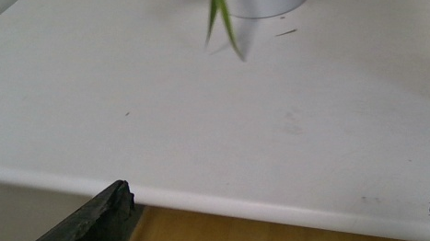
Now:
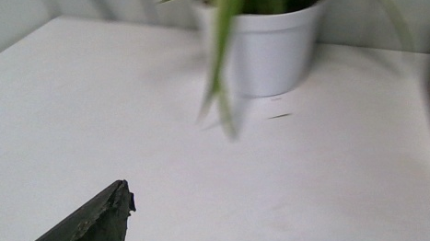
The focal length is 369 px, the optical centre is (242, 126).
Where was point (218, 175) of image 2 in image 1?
[229, 92]
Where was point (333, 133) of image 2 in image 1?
[341, 43]
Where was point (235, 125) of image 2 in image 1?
[241, 46]
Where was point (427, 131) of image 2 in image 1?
out of view
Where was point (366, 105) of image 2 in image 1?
[374, 13]
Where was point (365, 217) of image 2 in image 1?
[375, 115]
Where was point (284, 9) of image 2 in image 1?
out of view
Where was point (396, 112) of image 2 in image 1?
[406, 16]
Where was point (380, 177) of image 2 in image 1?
[390, 77]
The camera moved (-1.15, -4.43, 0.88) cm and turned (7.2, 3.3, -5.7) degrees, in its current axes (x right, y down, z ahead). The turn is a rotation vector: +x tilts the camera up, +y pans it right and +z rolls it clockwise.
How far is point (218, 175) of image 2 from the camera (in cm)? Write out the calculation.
Same point in image 1: (229, 92)
Lens distortion: small
Without the rotation = (229, 92) rotated by (-7.2, -3.3, 5.7) degrees = (209, 136)
Parallax in y = 136 - 175 = -39 px
Pixels from centre = 136 - 126 = 10 px
Depth = (focal length * move down - pixels from centre * move ahead) / parallax = (369 * (-4.43) - 10 * 0.88) / (-39) = (-1634.67 - 8.8) / (-39) = -1643.47 / (-39) = 42.1 cm
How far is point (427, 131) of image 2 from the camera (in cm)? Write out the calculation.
Same point in image 1: out of view, so can't triangulate
Estimated depth ≈ 47.0 cm
